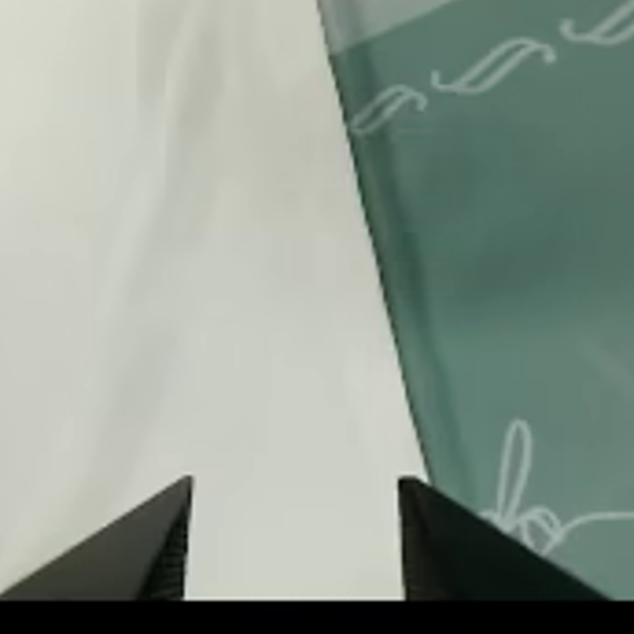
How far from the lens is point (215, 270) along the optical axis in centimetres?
29.6

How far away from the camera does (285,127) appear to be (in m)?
0.27

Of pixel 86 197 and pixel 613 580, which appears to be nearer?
pixel 613 580

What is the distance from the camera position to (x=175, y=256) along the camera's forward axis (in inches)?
12.02

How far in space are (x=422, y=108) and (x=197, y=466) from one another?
0.16 metres

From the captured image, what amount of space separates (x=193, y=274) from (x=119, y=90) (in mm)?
71

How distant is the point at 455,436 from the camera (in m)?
0.25

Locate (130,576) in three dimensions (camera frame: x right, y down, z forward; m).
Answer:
(-0.031, 0.043, 0.138)

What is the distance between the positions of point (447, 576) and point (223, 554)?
0.17 m

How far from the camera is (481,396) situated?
242mm

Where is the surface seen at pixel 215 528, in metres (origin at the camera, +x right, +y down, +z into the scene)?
(-0.038, 0.080, 0.315)

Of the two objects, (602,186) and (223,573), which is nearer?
(602,186)

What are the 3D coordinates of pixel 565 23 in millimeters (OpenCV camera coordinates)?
(61, -71, 210)

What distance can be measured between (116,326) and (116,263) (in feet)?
0.08

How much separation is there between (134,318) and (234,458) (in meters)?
0.07

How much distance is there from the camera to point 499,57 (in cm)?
22.1

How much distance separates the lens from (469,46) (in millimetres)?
226

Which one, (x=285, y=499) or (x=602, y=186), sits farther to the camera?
(x=285, y=499)

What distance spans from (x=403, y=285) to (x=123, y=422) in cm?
14.3

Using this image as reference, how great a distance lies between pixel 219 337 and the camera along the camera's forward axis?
30.1 cm

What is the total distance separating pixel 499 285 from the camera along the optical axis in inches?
9.13
